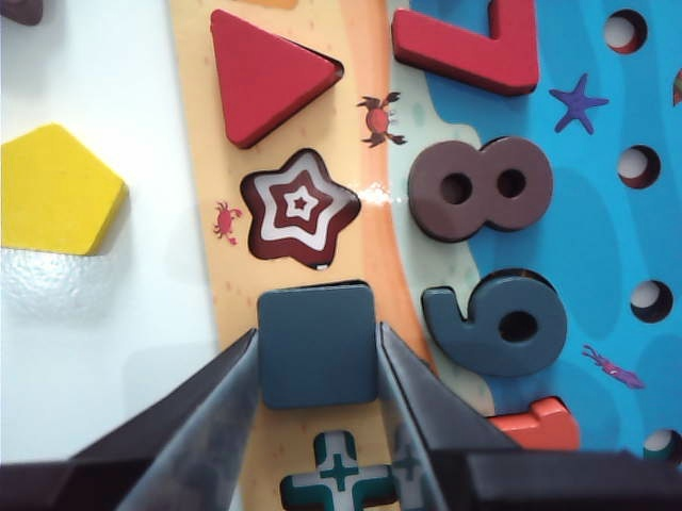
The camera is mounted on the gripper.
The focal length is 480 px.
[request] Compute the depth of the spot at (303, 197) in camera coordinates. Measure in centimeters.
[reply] 14 centimeters
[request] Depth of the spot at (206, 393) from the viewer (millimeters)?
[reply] 89 millimeters
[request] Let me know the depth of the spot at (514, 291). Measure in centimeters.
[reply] 13 centimeters
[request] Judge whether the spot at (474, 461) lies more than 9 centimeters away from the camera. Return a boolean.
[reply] false
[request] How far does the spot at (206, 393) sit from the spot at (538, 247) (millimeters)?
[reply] 98 millimeters
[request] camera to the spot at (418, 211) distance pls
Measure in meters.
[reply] 0.13 meters
